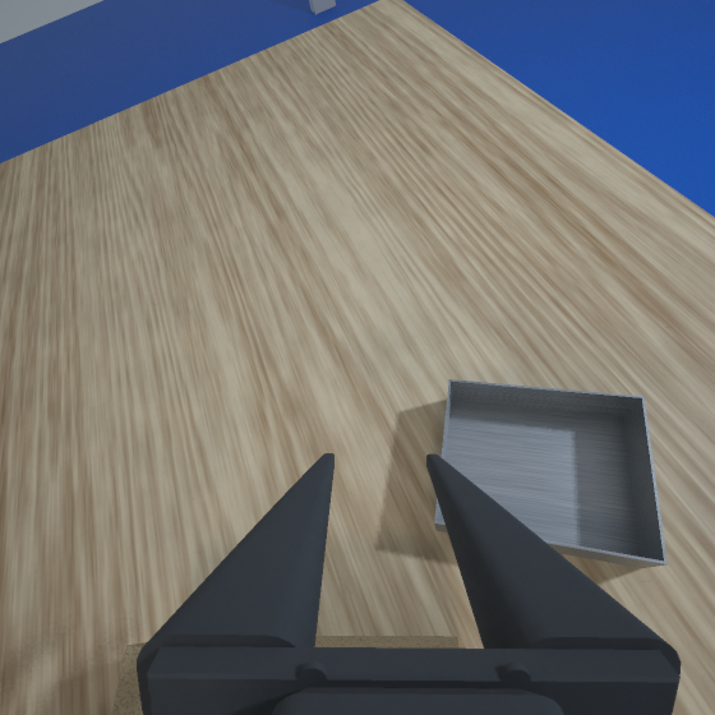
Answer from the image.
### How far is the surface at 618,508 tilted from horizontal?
around 0 degrees

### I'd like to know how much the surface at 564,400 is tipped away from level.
around 90 degrees

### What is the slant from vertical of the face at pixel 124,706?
around 90 degrees

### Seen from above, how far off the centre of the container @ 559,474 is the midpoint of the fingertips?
around 104 millimeters

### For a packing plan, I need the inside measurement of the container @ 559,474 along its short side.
around 110 millimeters

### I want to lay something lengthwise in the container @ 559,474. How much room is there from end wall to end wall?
around 138 millimeters

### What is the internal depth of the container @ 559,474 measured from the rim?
around 37 millimeters

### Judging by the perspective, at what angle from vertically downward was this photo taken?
around 32 degrees

